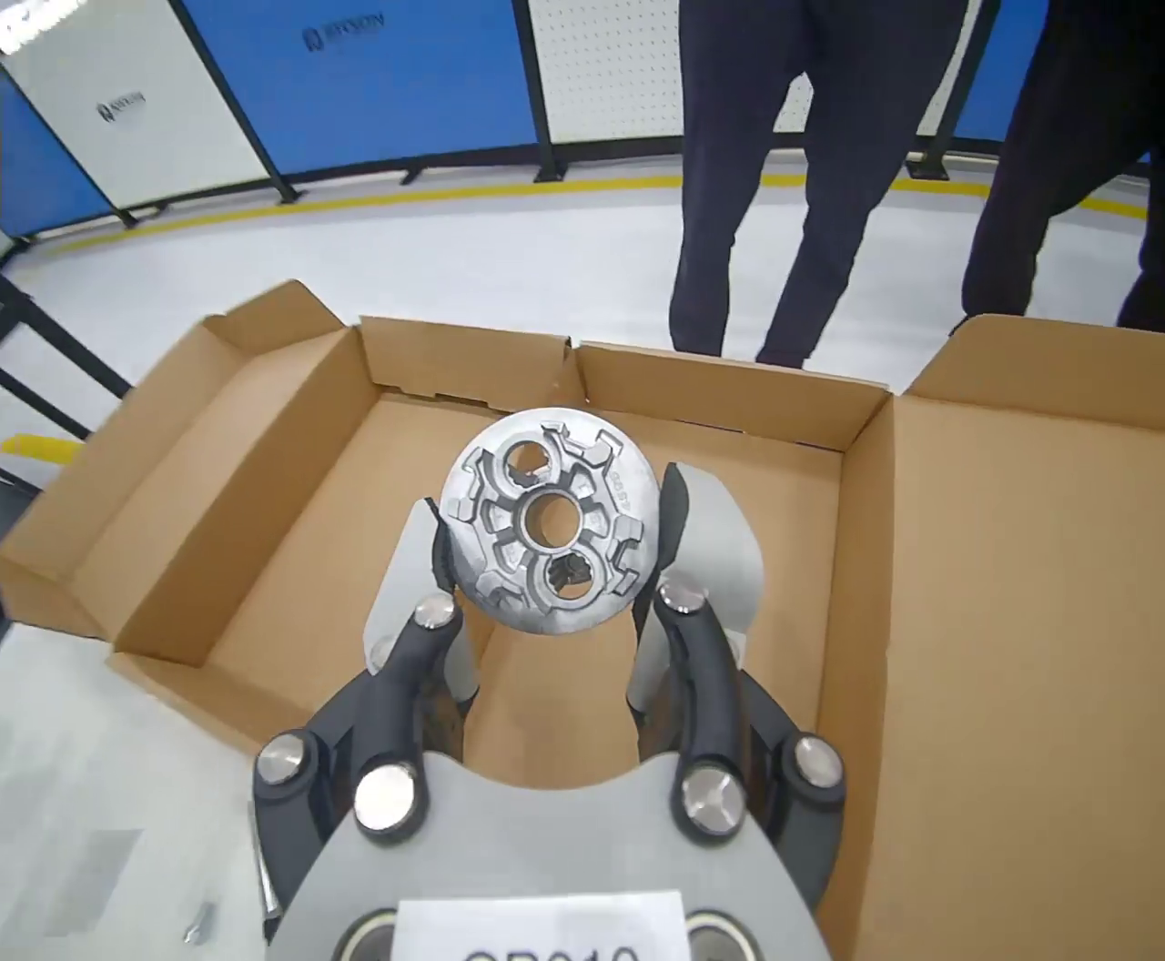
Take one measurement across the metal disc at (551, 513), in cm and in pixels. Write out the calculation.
Physical span ≈ 5.7 cm
Edge pixels: (525, 411), (582, 630)
Apparent span = √((582 − 525)² + (630 − 411)²) = 226 px
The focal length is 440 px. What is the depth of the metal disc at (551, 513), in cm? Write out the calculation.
Distance from the camera = focal length × physical span ÷ apparent span = 440 × 5.7 ÷ 226 = 11.1 cm
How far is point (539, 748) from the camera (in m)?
0.27
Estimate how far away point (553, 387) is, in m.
0.34
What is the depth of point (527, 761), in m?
0.26
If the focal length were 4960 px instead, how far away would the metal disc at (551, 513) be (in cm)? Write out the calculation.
Distance from the camera = focal length × physical span ÷ apparent span = 4960 × 5.7 ÷ 226 = 125.1 cm
